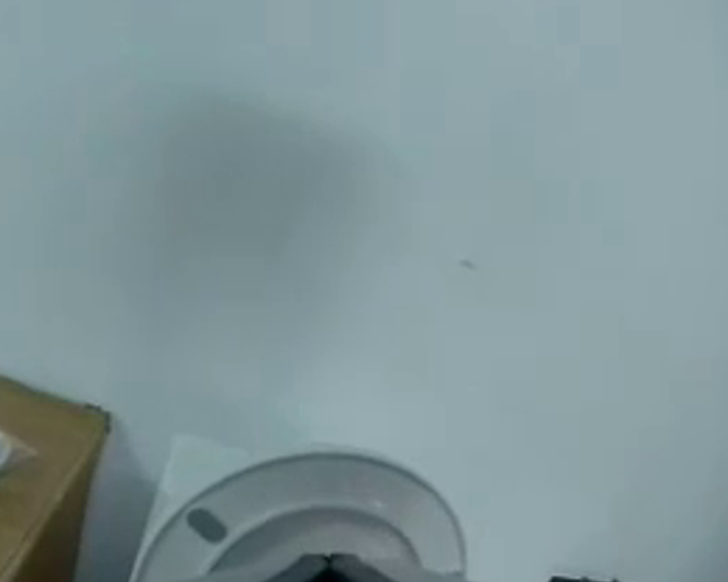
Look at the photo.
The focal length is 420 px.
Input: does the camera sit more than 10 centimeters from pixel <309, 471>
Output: Yes.
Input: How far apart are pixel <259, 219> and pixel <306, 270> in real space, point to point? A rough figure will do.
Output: 9 centimeters.
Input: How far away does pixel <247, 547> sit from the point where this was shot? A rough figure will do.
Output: 33 centimeters.
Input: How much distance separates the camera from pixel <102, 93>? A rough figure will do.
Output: 45 centimeters.
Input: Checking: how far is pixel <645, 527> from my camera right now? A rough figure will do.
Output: 84 centimeters.
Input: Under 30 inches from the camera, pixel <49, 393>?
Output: Yes.
